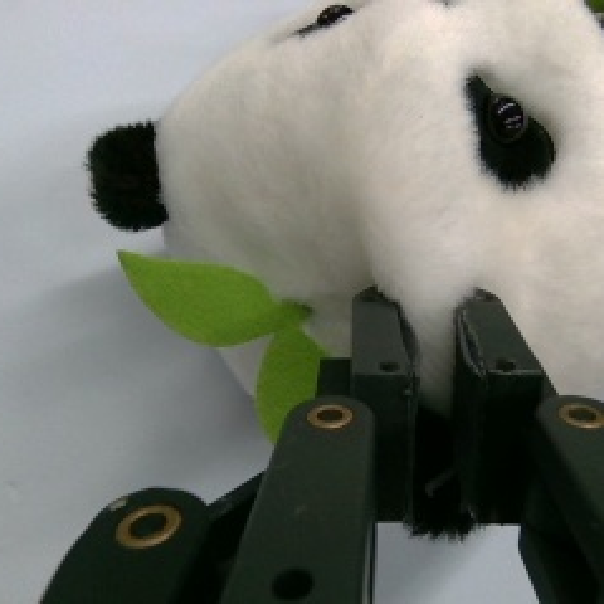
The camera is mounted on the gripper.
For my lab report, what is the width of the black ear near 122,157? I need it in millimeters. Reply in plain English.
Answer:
The black ear near 122,157 has a width of 16 millimeters.
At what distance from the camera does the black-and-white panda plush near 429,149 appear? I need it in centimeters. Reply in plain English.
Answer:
The estimated depth of the black-and-white panda plush near 429,149 from the camera is 11.1 centimeters.
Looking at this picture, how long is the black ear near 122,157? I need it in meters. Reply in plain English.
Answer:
The longest visible dimension of the black ear near 122,157 is 0.025 meters.
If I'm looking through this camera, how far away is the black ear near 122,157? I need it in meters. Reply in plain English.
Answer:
Relative to the camera, the black ear near 122,157 sits at a depth of 0.130 meters.
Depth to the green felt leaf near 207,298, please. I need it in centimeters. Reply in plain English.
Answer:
Relative to the camera, the green felt leaf near 207,298 sits at a depth of 13.3 centimeters.
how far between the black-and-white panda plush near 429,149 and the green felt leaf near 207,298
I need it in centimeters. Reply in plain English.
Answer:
Straight-line distance, the black-and-white panda plush near 429,149 to the green felt leaf near 207,298: 6.4 centimeters.
